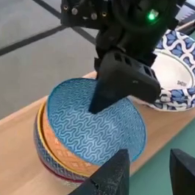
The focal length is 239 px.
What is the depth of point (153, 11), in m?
0.240
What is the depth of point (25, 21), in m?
2.153
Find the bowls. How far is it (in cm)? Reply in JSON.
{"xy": [90, 127], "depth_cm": 29.5}
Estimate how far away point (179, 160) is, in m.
0.092
